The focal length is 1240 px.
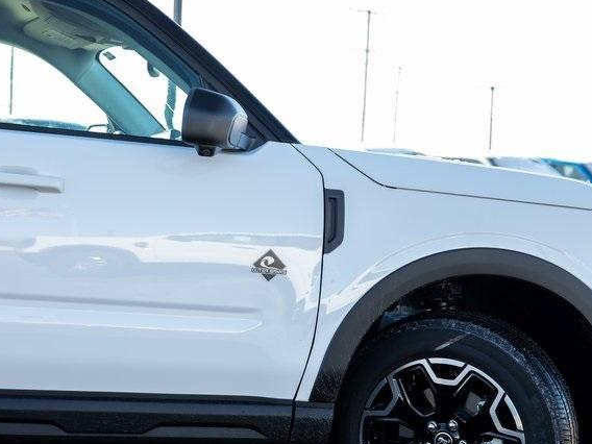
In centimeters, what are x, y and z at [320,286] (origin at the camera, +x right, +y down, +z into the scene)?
(8, 20, 385)

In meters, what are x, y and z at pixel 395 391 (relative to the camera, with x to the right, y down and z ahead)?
(0.33, 0.55, 4.02)

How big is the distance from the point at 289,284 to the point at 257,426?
453 mm

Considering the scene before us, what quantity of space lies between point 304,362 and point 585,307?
3.17ft

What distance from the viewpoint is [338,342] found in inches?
152

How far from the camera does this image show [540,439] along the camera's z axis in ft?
12.9

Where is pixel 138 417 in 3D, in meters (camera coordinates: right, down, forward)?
(-0.47, 0.59, 3.73)

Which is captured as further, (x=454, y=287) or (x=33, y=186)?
(x=454, y=287)

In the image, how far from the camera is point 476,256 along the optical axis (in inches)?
156

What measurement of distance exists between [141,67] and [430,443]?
1.53 meters

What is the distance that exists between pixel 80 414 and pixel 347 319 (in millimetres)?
861

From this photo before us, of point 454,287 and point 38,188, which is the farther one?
point 454,287

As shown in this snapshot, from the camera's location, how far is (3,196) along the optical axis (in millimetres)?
3646

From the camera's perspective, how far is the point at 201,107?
368cm

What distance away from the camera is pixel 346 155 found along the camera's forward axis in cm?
397

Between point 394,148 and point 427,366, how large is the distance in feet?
13.7

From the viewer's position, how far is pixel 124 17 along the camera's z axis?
394 cm

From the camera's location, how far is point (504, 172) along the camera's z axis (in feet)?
13.5

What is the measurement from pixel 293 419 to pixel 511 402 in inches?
28.2

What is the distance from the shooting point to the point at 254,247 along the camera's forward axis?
3.79m
